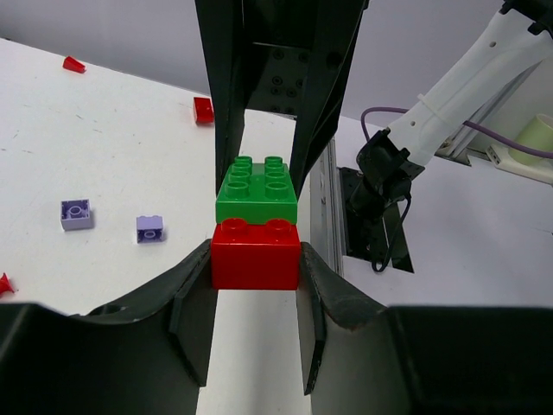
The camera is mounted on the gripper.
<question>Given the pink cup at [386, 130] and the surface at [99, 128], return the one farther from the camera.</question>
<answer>I can't answer that: there isn't a pink cup in the photo.</answer>
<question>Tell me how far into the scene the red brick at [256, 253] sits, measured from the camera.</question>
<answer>approximately 120 mm</answer>
